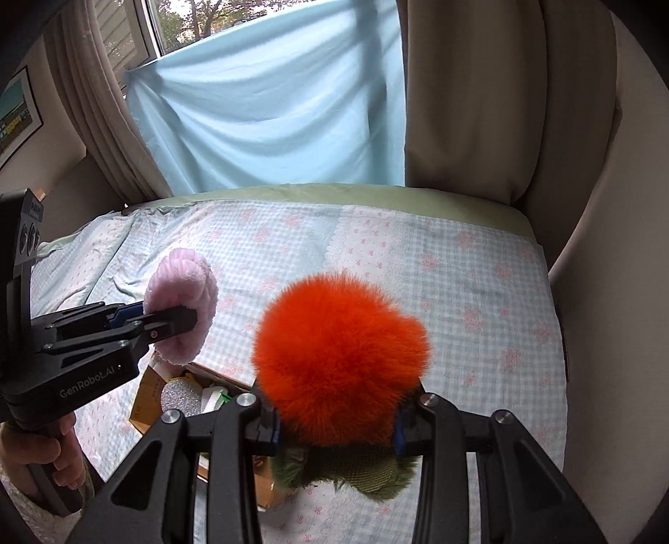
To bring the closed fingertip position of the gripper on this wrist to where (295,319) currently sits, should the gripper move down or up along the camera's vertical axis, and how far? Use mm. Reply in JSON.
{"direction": "up", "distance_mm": 25}

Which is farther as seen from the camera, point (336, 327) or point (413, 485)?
point (413, 485)

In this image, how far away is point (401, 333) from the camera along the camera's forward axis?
8.5 cm

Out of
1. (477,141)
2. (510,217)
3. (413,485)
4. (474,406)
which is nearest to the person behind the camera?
(413,485)

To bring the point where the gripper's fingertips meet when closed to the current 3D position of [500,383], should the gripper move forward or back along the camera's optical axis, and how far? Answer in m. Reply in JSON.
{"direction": "forward", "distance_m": 0.236}

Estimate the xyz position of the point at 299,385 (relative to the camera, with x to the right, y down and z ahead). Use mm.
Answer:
(-12, 32, 79)

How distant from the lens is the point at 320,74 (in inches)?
24.83

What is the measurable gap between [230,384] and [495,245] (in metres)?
0.637

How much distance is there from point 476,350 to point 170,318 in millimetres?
464

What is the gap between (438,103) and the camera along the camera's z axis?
47.1cm

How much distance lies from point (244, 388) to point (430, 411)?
343mm

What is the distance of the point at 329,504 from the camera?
0.302 meters

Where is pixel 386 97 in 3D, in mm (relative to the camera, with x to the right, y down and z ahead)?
(169, -619, 661)

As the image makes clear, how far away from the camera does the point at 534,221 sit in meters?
0.586

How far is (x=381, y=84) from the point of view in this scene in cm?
62.5

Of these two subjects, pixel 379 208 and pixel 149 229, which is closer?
pixel 379 208

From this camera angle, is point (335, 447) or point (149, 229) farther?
point (149, 229)

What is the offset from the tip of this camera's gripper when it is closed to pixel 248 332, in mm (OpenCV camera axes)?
(-182, 59, 382)

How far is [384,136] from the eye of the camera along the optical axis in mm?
786

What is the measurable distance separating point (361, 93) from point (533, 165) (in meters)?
0.574

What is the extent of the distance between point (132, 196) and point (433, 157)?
58.07 inches

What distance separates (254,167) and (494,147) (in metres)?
0.944

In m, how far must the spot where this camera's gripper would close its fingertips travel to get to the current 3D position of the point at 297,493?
0.363

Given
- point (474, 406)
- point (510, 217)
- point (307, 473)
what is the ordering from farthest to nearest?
1. point (510, 217)
2. point (474, 406)
3. point (307, 473)

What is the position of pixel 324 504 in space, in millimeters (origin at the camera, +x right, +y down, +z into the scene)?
(-17, 351, 303)

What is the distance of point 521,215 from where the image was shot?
0.594 metres

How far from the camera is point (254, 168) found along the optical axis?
101.8cm
